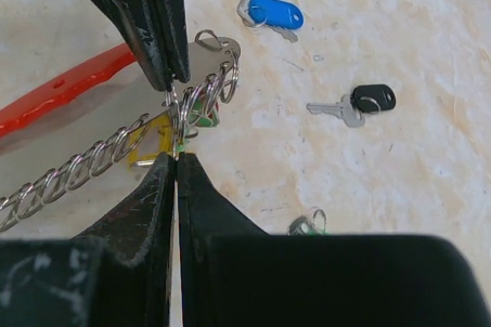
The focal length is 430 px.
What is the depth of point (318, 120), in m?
0.31
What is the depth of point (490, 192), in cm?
36.7
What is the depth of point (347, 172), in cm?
30.6
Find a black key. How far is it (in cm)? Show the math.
Pixel: (375, 99)
Opposite edges: (373, 84), (373, 113)
Apparent size = 113 - 84 = 29 px
Physical size ~ 2.4 cm
Distance = focal length * physical size / apparent size = 430 * 2.4 / 29 = 35.6 cm
